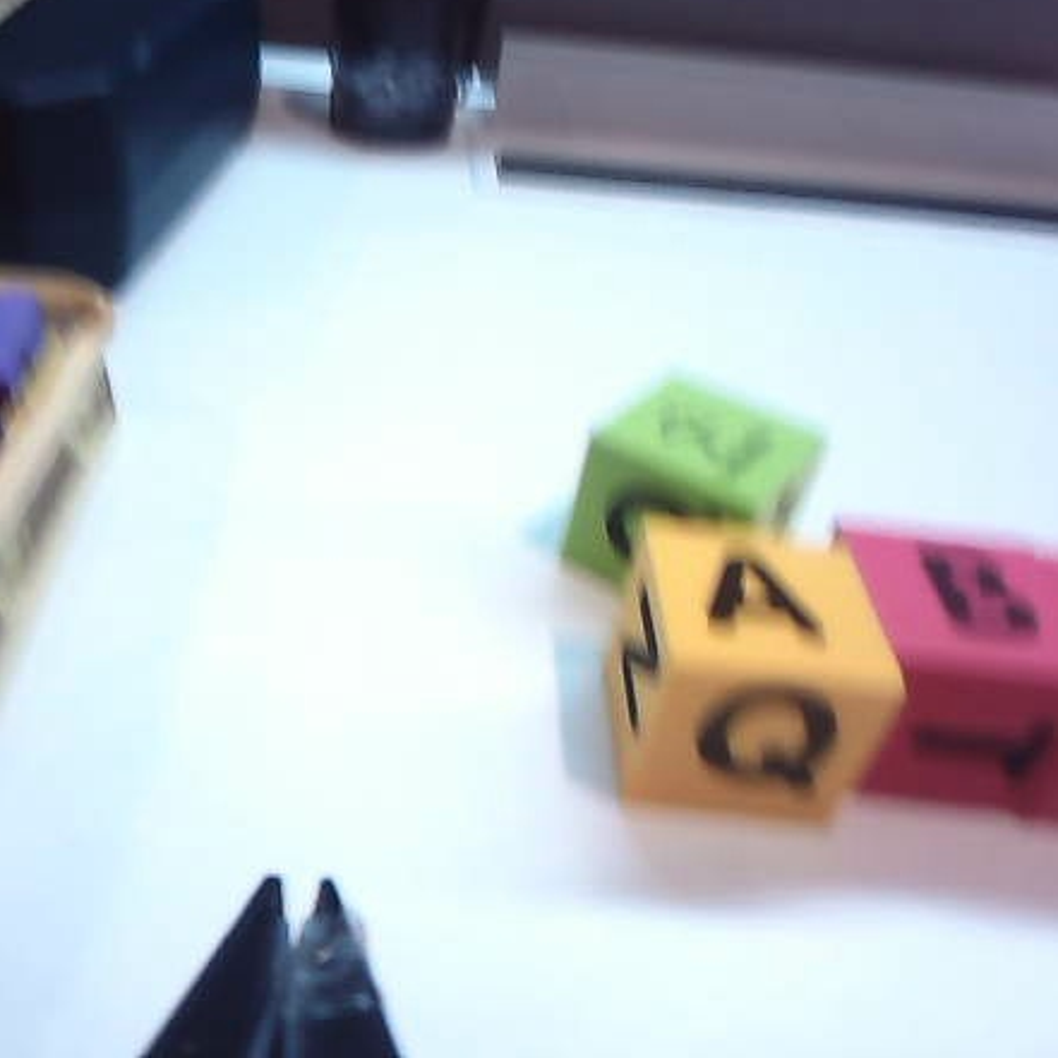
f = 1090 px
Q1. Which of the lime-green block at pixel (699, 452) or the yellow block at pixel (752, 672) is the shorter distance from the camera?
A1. the yellow block

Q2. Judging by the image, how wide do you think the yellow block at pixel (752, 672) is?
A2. approx. 6.7 cm

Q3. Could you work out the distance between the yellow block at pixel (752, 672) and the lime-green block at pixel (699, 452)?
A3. approx. 8.6 cm

